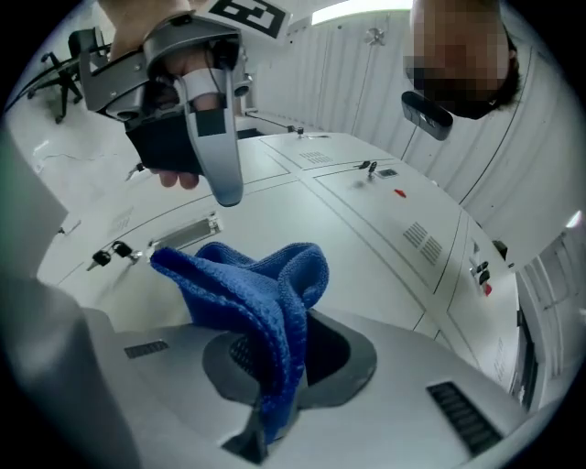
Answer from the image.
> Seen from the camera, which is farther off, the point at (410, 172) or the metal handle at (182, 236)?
the point at (410, 172)
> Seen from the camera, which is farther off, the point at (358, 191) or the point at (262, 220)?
the point at (358, 191)
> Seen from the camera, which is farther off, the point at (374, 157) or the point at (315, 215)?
the point at (374, 157)
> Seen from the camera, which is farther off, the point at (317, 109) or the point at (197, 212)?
the point at (317, 109)
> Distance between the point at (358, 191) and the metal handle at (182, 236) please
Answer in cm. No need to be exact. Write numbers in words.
twenty-eight centimetres
